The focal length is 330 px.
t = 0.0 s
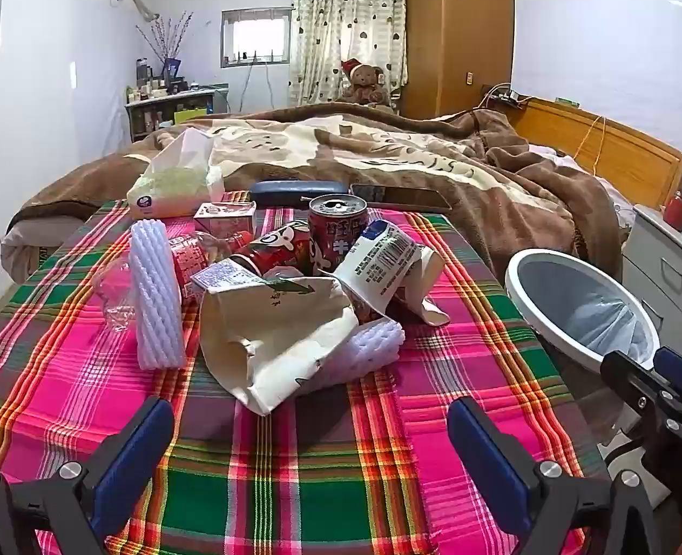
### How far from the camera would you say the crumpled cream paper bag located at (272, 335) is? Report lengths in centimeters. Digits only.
18.6

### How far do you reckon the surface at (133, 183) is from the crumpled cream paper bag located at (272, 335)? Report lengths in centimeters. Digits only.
64.3

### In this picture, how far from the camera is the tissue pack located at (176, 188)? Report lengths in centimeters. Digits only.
42.0

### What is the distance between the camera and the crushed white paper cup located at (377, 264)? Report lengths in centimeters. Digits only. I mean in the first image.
23.3

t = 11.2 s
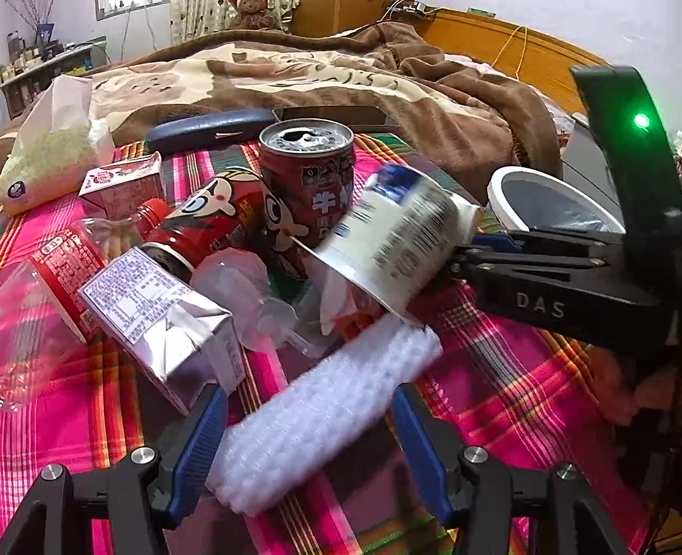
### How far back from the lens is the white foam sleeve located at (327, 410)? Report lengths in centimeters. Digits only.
11.2

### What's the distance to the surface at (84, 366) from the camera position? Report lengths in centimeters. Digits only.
13.8

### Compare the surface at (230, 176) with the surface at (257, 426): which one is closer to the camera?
surface at (257, 426)

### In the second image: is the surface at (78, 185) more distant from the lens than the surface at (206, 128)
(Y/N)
N

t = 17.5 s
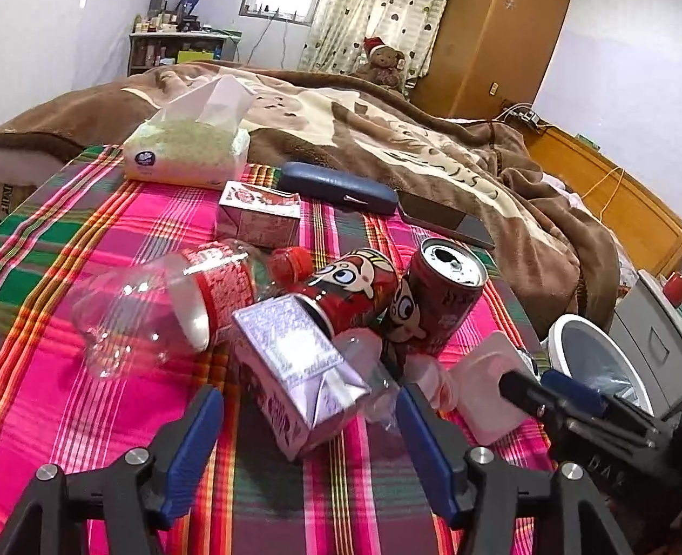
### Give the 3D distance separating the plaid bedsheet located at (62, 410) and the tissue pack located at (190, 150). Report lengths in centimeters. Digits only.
27.8

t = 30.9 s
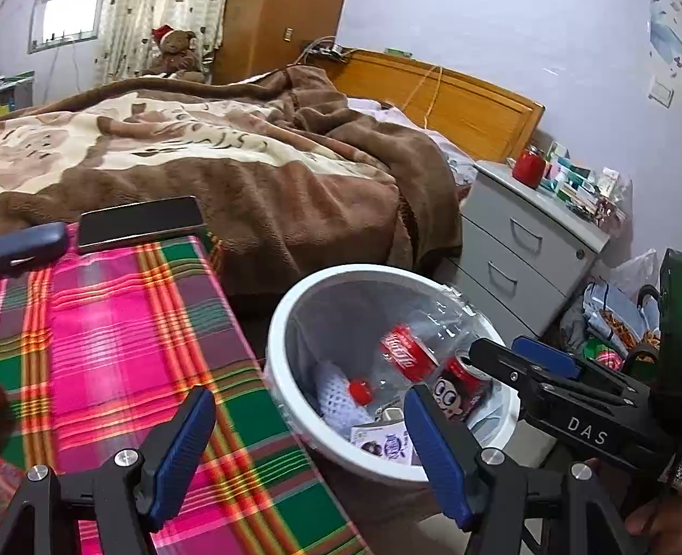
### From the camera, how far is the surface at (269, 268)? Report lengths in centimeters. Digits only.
61.3

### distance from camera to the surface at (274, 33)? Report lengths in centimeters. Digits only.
152.8

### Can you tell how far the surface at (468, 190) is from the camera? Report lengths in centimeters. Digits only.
91.6

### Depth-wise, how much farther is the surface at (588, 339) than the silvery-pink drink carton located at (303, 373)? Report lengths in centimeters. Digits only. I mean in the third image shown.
25.3

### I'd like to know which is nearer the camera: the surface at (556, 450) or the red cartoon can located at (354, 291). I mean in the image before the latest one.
surface at (556, 450)

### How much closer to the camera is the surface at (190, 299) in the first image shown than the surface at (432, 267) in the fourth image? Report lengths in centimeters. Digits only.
68.7

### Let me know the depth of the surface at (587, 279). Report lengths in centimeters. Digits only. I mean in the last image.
64.1

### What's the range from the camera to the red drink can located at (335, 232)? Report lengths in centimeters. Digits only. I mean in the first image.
26.1

